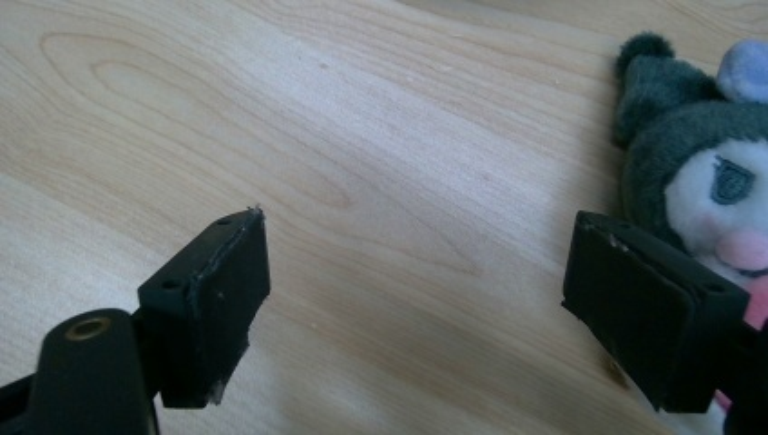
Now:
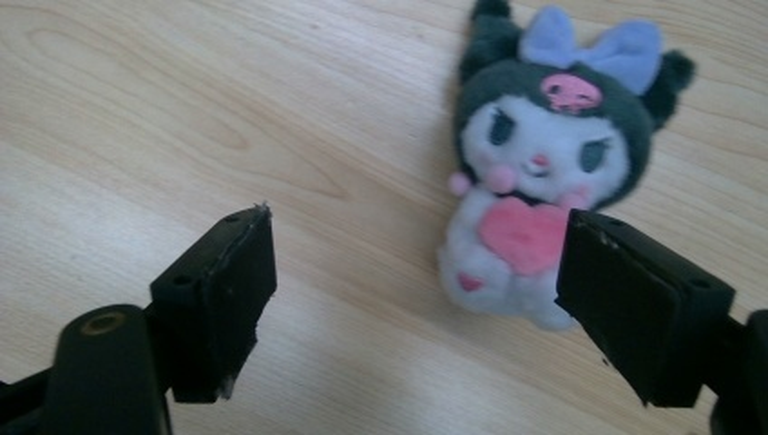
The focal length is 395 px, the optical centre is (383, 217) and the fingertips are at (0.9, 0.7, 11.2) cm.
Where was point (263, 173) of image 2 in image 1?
[371, 239]
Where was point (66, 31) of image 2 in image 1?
[137, 64]
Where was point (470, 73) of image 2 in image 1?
[645, 119]
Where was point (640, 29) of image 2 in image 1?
out of view
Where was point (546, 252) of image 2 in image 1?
out of view
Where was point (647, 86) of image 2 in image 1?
out of view
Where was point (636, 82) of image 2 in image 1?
out of view
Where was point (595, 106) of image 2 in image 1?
out of view
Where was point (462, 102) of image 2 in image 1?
[659, 151]
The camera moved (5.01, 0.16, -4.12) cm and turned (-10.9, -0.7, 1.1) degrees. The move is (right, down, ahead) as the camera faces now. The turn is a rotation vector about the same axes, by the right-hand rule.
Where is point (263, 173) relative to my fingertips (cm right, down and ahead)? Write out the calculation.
Match in image 1: (371, 239)
Lens distortion: small
With the camera's turn undone = (371, 239) rotated by (10.9, 0.7, -1.1) degrees = (375, 164)
Disparity in x = 375 - 263 = 112 px
Pixels from centre = 375 - 383 = -8 px
Depth = (focal length * move right - pixels from centre * move ahead) / disparity = (395 * 5.01 - (-8) * (-4.12)) / 112 = (1978.95 - 32.96) / 112 = 1945.99 / 112 = 17.4 cm
Right of the camera = (x - centre x) * depth / focal length = (263 - 383) * 17.4 / 395 = -5.3 cm
Down from the camera = (y - centre y) * depth / focal length = (173 - 217) * 17.4 / 395 = -1.9 cm
From the fingertips = (right, down, depth) - fingertips = (-5.3, -1.9, 17.4) - (0.9, 0.7, 11.2) = (-6.2, -2.6, 6.2) cm
Between the fingers? no
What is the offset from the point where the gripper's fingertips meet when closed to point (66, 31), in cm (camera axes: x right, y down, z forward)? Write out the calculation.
Match in image 1: (137, 64)
Lens distortion: small
With the camera's turn undone = (137, 64) rotated by (10.9, 0.7, -1.1) degrees = (116, -23)
Disparity in y = -23 - 31 = -54 px
Pixels from centre = -23 - 217 = -240 px
Depth = (focal length * move down - pixels from centre * move ahead) / disparity = (395 * 0.16 - (-240) * (-4.12)) / (-54) = (63.2 - 988.8) / (-54) = -925.6 / (-54) = 17.1 cm
Right of the camera: about -13.9 cm
Down from the camera: about -8.1 cm
From the fingertips = (right, down, depth) - fingertips = (-13.9, -8.1, 17.1) - (0.9, 0.7, 11.2) = (-14.8, -8.8, 5.9) cm
Between the fingers? no
